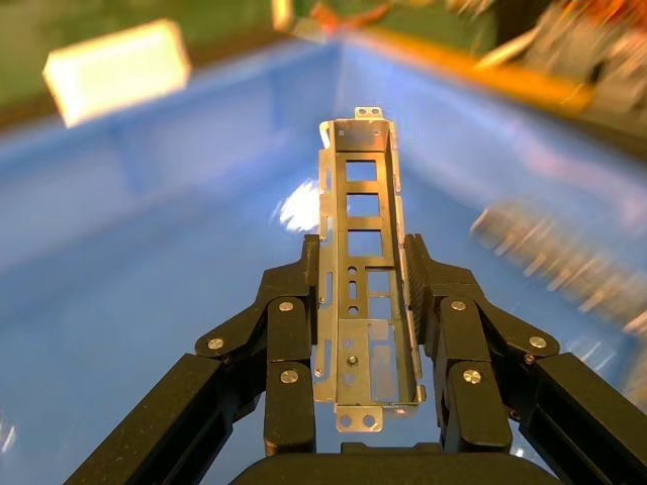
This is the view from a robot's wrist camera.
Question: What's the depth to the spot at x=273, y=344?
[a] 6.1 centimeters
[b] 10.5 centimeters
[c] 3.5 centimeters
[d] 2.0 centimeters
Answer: [b] 10.5 centimeters

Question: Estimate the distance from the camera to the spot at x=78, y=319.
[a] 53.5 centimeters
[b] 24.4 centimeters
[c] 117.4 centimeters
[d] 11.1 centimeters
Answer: [b] 24.4 centimeters

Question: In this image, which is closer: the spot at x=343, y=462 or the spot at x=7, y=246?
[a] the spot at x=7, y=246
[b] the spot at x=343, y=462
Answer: [b] the spot at x=343, y=462

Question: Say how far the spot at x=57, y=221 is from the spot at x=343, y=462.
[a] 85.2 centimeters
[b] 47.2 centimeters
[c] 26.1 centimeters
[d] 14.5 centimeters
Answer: [c] 26.1 centimeters

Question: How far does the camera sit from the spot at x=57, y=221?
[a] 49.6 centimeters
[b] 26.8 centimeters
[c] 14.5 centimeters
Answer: [b] 26.8 centimeters

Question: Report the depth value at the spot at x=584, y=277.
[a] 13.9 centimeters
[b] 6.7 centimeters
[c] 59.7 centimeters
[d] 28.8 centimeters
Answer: [d] 28.8 centimeters

